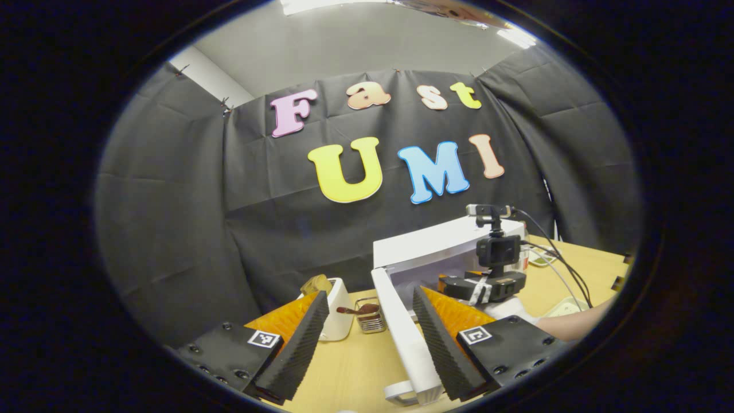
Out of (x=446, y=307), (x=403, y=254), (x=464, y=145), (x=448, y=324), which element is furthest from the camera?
(x=464, y=145)

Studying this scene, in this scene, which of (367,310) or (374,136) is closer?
(367,310)

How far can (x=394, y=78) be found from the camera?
0.964 metres

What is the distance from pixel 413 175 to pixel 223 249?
101.2 cm

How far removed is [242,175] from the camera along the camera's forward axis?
2.595ft

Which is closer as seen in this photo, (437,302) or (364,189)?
(437,302)

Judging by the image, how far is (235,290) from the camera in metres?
0.598

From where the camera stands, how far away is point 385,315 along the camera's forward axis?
22.7 cm

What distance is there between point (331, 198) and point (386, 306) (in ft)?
2.197

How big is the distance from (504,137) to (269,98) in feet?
5.474

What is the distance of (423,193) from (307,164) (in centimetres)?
60.7

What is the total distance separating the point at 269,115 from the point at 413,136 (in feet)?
2.911

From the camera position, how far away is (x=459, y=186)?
0.922 meters

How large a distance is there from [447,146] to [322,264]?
985 millimetres

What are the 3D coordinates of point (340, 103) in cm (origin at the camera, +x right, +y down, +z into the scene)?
(-14.8, -72.3, 92.9)

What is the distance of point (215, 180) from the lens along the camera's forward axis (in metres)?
0.675

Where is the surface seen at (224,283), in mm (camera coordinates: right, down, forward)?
(-615, 370, 557)

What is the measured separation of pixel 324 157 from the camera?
85.8 centimetres

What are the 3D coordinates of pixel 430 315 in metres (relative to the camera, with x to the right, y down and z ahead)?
(0.041, 0.077, 0.093)

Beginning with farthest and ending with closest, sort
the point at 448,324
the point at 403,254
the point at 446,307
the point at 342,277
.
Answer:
the point at 342,277 → the point at 403,254 → the point at 446,307 → the point at 448,324

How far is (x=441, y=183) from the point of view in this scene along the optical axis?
0.914 m

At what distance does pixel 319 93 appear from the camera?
93.7 cm

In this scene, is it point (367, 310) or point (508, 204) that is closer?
point (367, 310)
